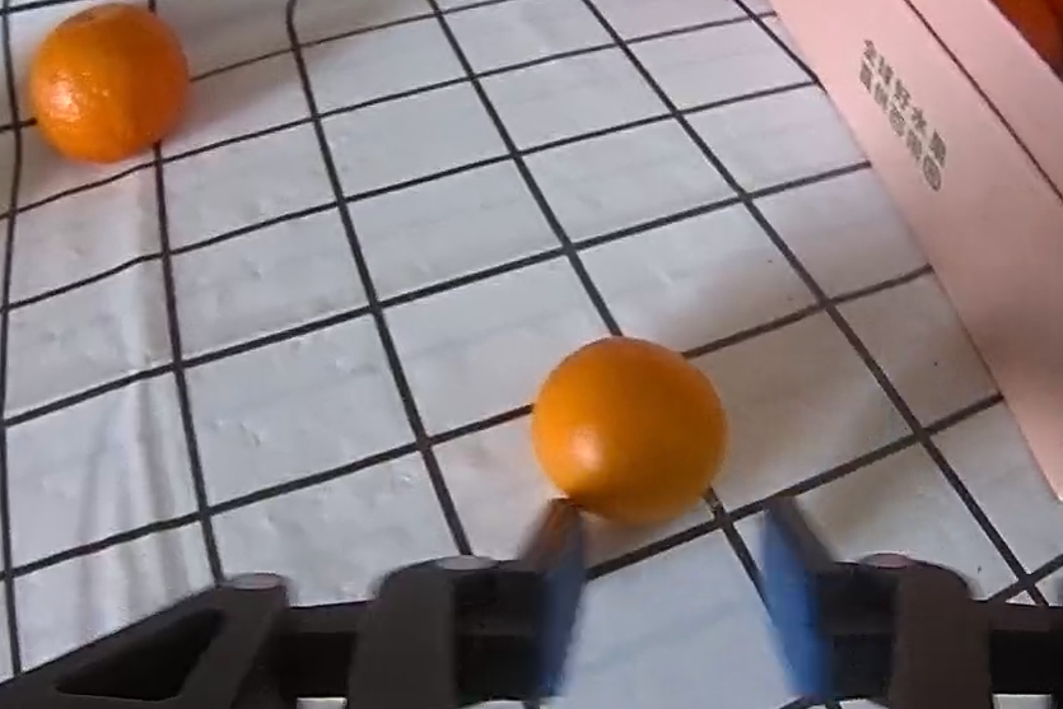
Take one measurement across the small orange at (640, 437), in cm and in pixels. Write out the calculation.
True size ≈ 3.4 cm
Edges: (541, 385), (715, 477)
Size in pixels = √((715 − 541)² + (477 − 385)²) = 197 px
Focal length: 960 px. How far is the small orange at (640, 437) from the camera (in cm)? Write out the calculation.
Distance from the camera = focal length × true size ÷ size in pixels = 960 × 3.4 ÷ 197 = 16.6 cm
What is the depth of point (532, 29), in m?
0.286
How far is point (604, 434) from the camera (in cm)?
15.7
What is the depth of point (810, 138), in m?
0.257
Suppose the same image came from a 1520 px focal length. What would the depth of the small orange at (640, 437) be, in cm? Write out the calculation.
Distance from the camera = focal length × true size ÷ size in pixels = 1520 × 3.4 ÷ 197 = 26.2 cm
